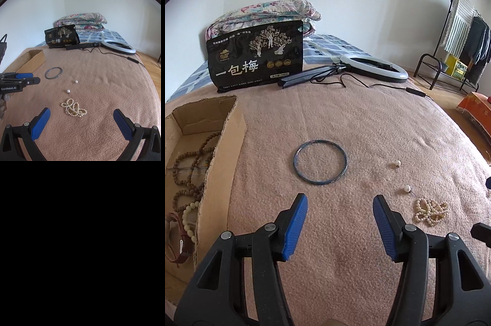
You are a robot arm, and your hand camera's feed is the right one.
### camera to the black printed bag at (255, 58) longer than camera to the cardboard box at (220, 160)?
Yes.

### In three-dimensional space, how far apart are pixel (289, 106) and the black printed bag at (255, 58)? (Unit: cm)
16.0 cm.

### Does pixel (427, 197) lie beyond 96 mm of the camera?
Yes.

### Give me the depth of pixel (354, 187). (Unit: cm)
18.1 cm.

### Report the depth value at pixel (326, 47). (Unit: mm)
639 mm.

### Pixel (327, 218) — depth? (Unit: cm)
15.6 cm.

